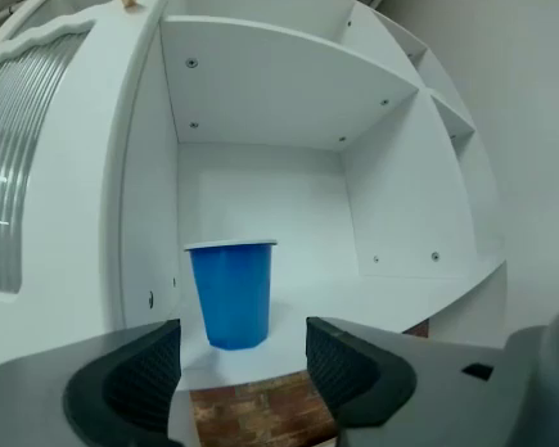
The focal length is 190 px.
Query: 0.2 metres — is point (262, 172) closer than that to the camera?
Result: no
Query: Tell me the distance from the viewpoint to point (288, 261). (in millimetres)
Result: approx. 383 millimetres
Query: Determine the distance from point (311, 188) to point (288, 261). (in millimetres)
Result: approx. 171 millimetres
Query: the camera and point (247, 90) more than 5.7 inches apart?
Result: yes
